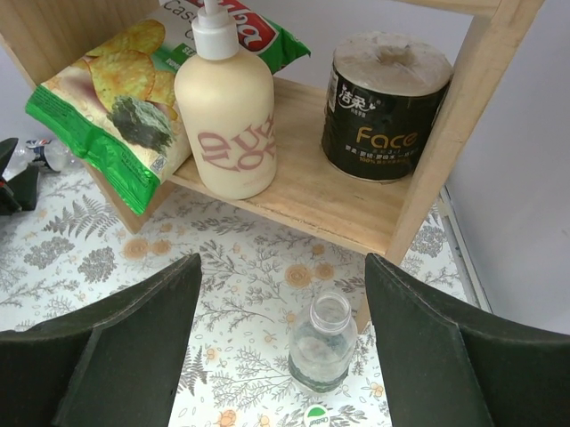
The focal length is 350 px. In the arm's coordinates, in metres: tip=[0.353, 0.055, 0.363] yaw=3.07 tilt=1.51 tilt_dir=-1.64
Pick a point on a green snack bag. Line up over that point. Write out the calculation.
Green snack bag: pixel (109, 106)
Spot straight below the gripper: (289, 402)
Error right in the image: about -0.163 m
Error up in the image: about 0.202 m
Image right, in the arm's axes = (cos(yaw), sin(yaw)) = (cos(3.07), sin(3.07)) = (-0.997, 0.072)
Image up, in the arm's axes = (-sin(yaw), cos(yaw)) = (-0.072, -0.997)
Move = error right * image right + error up * image up = -0.163 * (-0.997, 0.072) + 0.202 * (-0.072, -0.997) = (0.148, -0.213) m
Target = tip + move = (0.353, 0.055) + (0.148, -0.213) = (0.501, -0.158) m
Distance to move = sqrt(0.148^2 + (-0.213)^2) = 0.259 m
Lined up before moving (within 0.02 m)? 0.259 >= 0.02, so no
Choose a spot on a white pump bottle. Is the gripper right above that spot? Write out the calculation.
White pump bottle: pixel (224, 84)
Spot straight below the gripper: (289, 402)
Error right in the image: about -0.042 m
Error up in the image: about 0.151 m
Image right, in the arm's axes = (cos(yaw), sin(yaw)) = (cos(3.07), sin(3.07)) = (-0.997, 0.072)
Image up, in the arm's axes = (-sin(yaw), cos(yaw)) = (-0.072, -0.997)
Move = error right * image right + error up * image up = -0.042 * (-0.997, 0.072) + 0.151 * (-0.072, -0.997) = (0.031, -0.154) m
Target = tip + move = (0.353, 0.055) + (0.031, -0.154) = (0.384, -0.099) m
Distance to move = sqrt(0.031^2 + (-0.154)^2) = 0.157 m
Lined up (within 0.02 m)? 0.157 >= 0.02, so no
